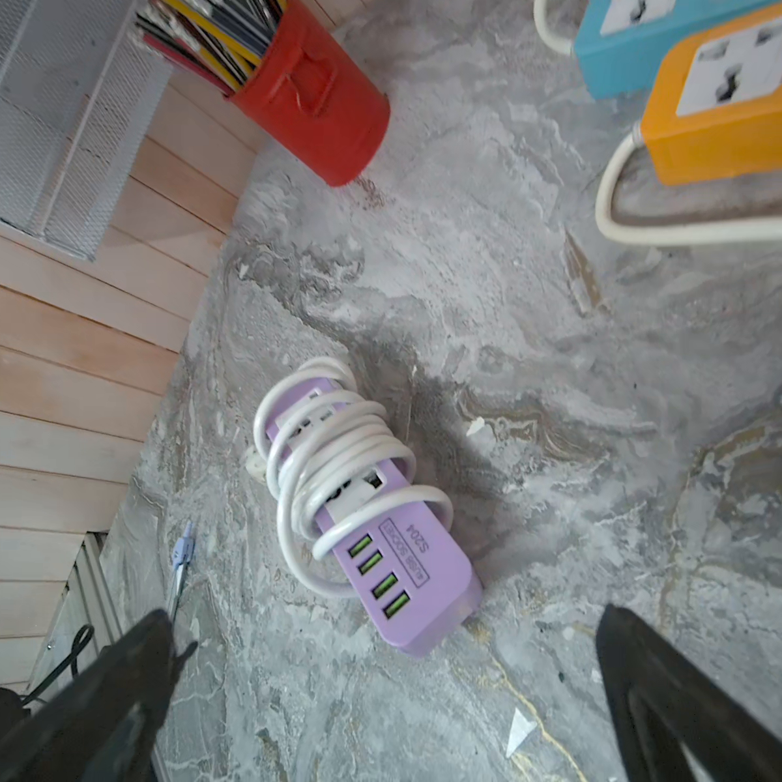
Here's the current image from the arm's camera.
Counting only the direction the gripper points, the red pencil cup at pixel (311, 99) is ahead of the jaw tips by 34.3 cm.
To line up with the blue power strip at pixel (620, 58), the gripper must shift right.
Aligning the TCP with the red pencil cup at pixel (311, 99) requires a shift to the left.
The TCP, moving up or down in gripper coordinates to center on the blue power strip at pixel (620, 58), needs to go 12.7 cm up.
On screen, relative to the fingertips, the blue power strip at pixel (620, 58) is higher.
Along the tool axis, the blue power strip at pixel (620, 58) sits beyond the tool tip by 20.2 cm.
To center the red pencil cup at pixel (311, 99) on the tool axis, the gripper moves 6.8 cm left and 12.3 cm up.
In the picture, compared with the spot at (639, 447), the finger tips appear lower.
